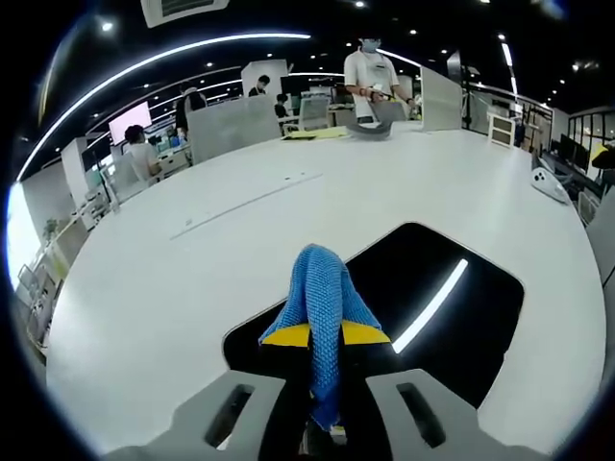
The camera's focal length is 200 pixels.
From this vantage point, how far off is the surface at (x=260, y=254)? -> around 8.1 in
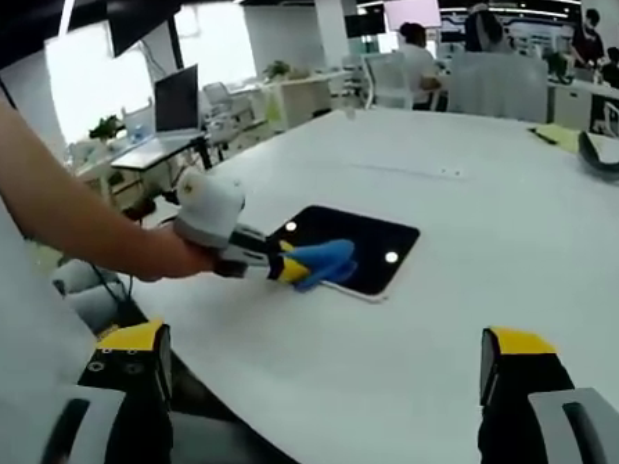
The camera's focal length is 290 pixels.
From this vantage point, how far off is the surface at (x=187, y=374)? -> around 11.8 in
